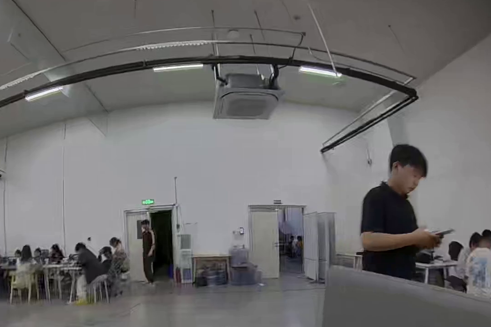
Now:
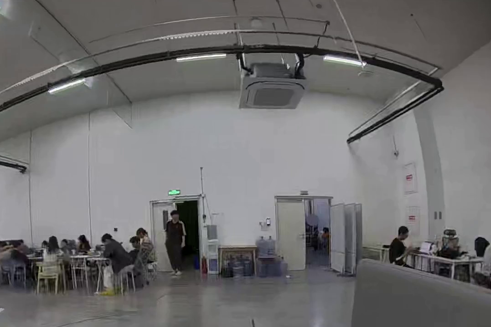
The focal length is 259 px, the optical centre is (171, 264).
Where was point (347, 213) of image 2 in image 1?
[320, 222]
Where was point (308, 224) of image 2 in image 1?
[282, 232]
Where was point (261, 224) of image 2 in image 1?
[234, 233]
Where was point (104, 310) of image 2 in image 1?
[77, 320]
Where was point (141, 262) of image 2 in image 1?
[114, 271]
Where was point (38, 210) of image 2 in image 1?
[12, 218]
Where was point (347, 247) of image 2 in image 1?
[320, 254]
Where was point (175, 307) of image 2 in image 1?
[148, 316]
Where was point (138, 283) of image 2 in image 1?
[111, 293]
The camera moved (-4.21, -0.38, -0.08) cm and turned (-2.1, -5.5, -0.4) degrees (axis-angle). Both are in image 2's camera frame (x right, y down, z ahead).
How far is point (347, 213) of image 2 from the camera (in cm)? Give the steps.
Same point in image 1: (320, 222)
Lens distortion: too large to triangulate
Estimated depth ≈ 564.2 cm
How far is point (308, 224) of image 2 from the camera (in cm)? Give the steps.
Same point in image 1: (282, 232)
Lens distortion: too large to triangulate
Estimated depth ≈ 739.8 cm
